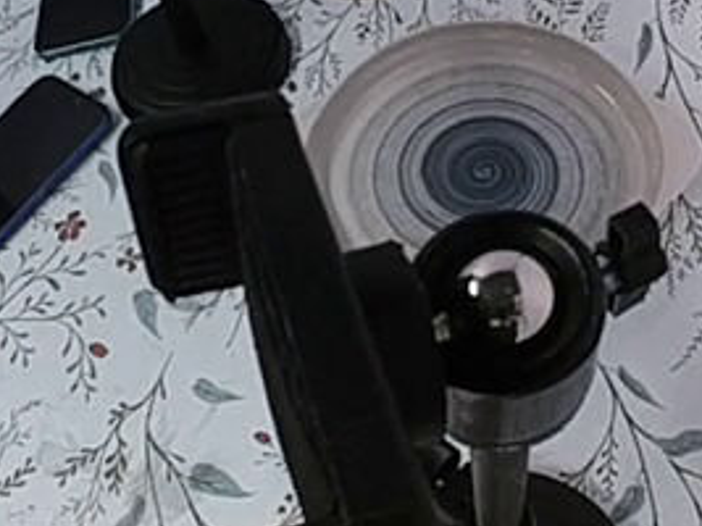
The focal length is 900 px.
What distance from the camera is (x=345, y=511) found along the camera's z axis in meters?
0.092

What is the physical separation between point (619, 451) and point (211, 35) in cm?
33.4

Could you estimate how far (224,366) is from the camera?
433mm

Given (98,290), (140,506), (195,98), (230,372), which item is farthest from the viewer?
(195,98)

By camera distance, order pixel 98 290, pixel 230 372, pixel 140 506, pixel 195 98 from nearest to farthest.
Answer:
1. pixel 140 506
2. pixel 230 372
3. pixel 98 290
4. pixel 195 98

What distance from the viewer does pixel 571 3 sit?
0.518m

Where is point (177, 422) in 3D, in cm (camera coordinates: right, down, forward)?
(-8.2, 7.7, 42.0)

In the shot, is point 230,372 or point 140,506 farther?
point 230,372

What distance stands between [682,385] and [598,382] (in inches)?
1.55

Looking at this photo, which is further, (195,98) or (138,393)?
(195,98)

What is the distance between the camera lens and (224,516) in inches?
15.54

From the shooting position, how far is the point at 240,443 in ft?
1.351

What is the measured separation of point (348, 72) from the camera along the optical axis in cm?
47.8

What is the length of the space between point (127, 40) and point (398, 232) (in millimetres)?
225

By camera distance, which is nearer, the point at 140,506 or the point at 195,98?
the point at 140,506

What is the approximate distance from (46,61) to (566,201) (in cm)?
34.6

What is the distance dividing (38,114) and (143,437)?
22.4 cm

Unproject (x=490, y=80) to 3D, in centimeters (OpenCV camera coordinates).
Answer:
(7.7, -9.9, 48.4)

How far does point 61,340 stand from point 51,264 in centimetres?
4.9

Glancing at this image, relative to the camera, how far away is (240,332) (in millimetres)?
440

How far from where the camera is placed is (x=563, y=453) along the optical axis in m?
0.387

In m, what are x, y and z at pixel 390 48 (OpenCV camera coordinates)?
(0.022, -0.118, 0.487)

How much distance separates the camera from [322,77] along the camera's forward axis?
0.517 meters
